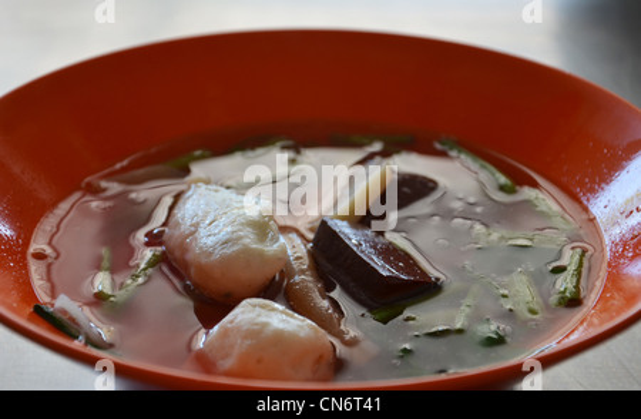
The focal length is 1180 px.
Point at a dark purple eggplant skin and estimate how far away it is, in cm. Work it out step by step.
Position in the image: (368, 264)
Endpoints: (314, 237), (432, 291)
Apparent span = sqrt((432 - 314)^2 + (291 - 237)^2) = 130 px
Actual span: about 3.1 cm
Depth = focal length * actual span / apparent span = 1180 * 3.1 / 130 = 28.1 cm
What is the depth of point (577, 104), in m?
0.34
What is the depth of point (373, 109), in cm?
36.4
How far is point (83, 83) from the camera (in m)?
0.34
